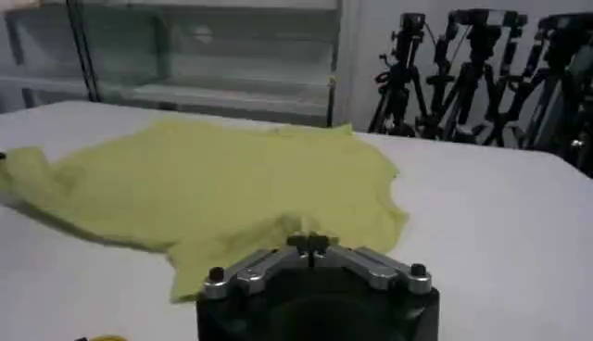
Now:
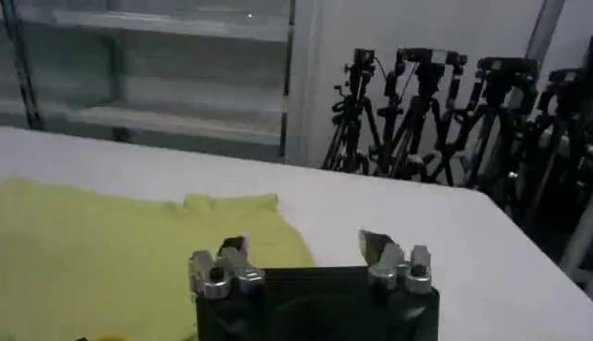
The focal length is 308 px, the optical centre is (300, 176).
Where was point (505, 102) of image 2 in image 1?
[571, 64]
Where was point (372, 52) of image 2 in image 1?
[423, 16]
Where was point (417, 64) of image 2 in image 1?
[470, 27]
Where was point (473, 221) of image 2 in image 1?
[547, 180]
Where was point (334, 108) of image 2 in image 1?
[378, 80]
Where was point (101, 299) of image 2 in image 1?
[204, 239]
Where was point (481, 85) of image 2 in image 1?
[541, 48]
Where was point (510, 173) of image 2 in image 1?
[574, 142]
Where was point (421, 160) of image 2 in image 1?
[470, 131]
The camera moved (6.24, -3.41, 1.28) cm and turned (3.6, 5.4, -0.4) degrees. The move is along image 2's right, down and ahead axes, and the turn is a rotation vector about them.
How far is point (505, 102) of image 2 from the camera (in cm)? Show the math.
Same point in image 1: (571, 64)
Lens distortion: small
With the camera's turn undone = (571, 64) rotated by (-3.6, -5.4, 0.4) degrees = (519, 94)
Shift in x = 519 - 505 = 14 px
Pixels from centre = 519 - 300 = 219 px
Depth = (focal length · move right - pixels from centre · move ahead) / shift = (308 · 6.24 - 219 · 1.28) / 14 = (1921.92 - 280.32) / 14 = 1641.6 / 14 = 117.3 cm
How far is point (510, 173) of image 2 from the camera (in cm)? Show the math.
Same point in image 1: (574, 142)
Lens distortion: small
With the camera's turn undone = (574, 142) rotated by (-3.6, -5.4, 0.4) degrees = (525, 165)
Shift in x = 525 - 510 = 15 px
Pixels from centre = 525 - 300 = 225 px
Depth = (focal length · move right - pixels from centre · move ahead) / shift = (308 · 6.24 - 225 · 1.28) / 15 = (1921.92 - 288) / 15 = 1633.92 / 15 = 108.9 cm
